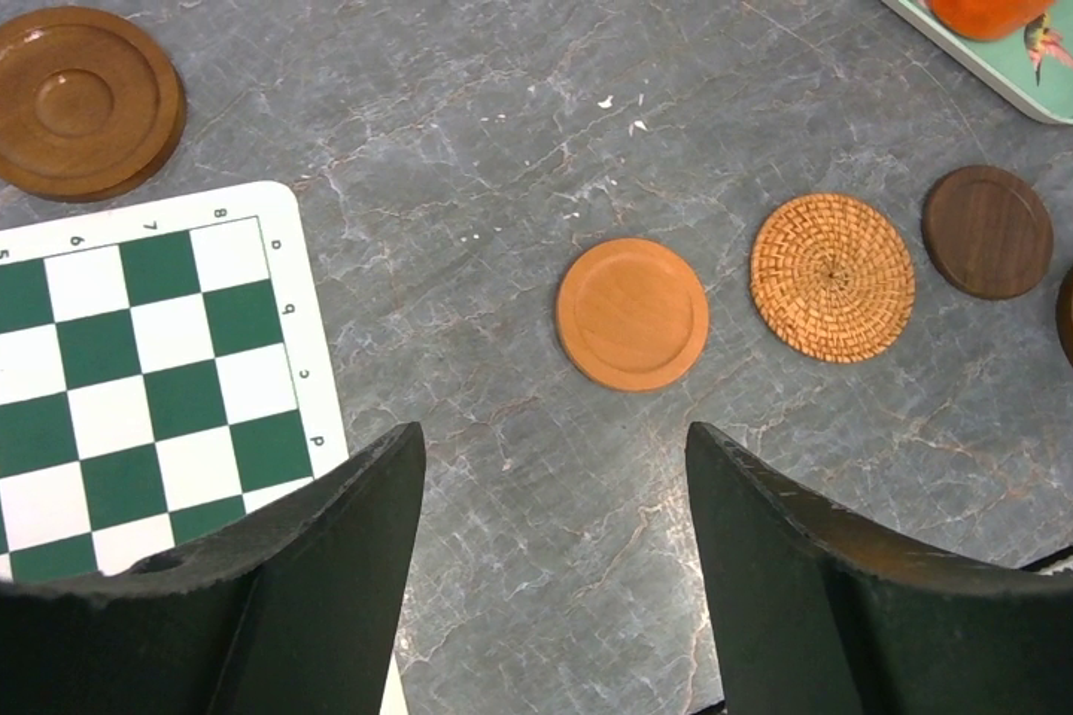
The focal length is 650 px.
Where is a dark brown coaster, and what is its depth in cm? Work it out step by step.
Location: (985, 219)
Endpoints: (988, 167), (988, 298)
Apparent size = 298 - 167 = 131 px
Actual size: about 8.8 cm
Distance from the camera = focal length * actual size / apparent size = 650 * 8.8 / 131 = 43.7 cm
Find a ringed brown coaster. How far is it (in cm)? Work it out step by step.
Location: (830, 264)
Endpoints: (833, 194), (833, 361)
Apparent size = 361 - 194 = 167 px
Actual size: about 10.6 cm
Distance from the camera = focal length * actual size / apparent size = 650 * 10.6 / 167 = 41.3 cm
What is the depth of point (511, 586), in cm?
34.7
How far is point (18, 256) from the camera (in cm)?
33.9
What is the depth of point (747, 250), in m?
0.394
